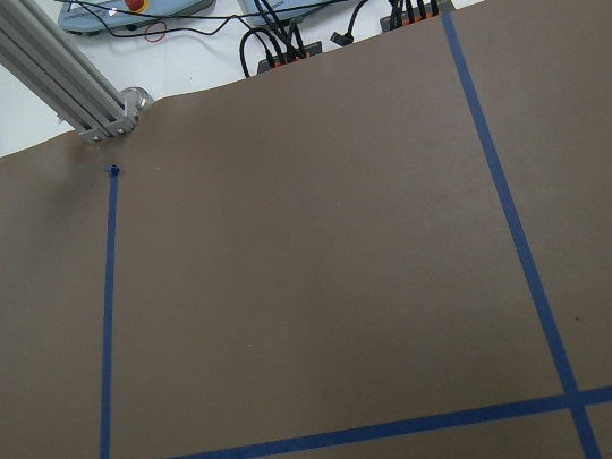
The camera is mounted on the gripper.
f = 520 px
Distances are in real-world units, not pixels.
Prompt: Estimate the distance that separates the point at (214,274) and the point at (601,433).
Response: 34.3 centimeters.

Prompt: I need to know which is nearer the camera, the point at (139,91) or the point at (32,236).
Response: The point at (32,236).

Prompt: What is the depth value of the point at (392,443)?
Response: 40.9 centimeters.

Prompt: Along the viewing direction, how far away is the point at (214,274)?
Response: 51.4 centimeters.

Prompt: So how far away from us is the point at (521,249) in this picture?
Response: 44.0 centimeters.

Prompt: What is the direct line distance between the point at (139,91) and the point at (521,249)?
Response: 55.0 centimeters.

